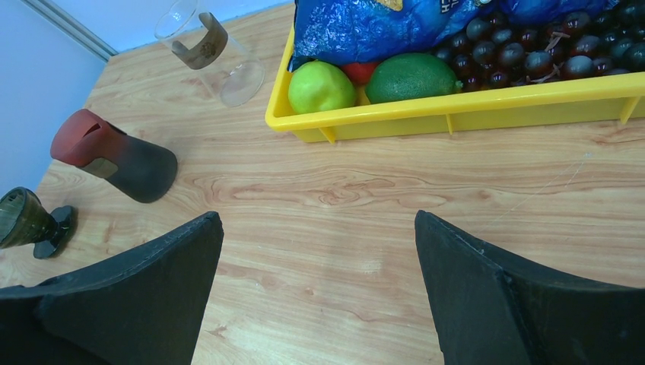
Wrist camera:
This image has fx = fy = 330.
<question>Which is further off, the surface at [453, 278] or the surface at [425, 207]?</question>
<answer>The more distant is the surface at [425, 207].</answer>
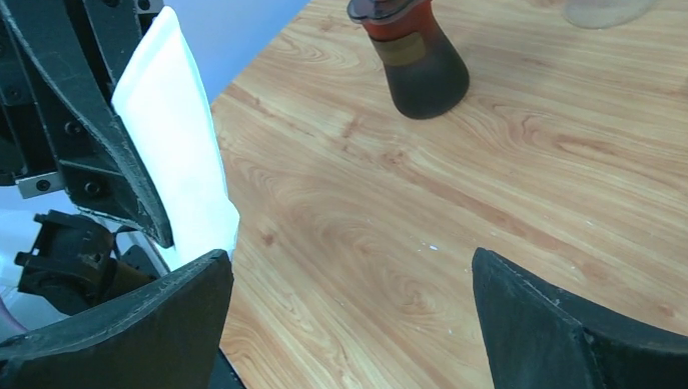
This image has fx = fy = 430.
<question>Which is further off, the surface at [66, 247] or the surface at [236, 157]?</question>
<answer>The more distant is the surface at [236, 157].</answer>
